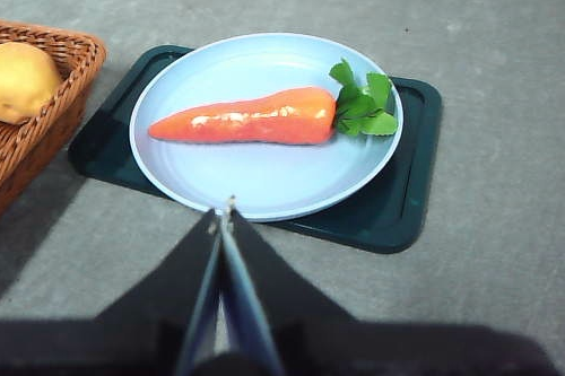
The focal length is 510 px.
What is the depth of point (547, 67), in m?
0.411
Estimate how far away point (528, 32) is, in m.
0.446
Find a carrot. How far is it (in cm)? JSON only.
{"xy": [288, 116], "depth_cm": 35.2}
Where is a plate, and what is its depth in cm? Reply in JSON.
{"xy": [278, 182], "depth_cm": 35.2}
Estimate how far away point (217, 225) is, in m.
0.116
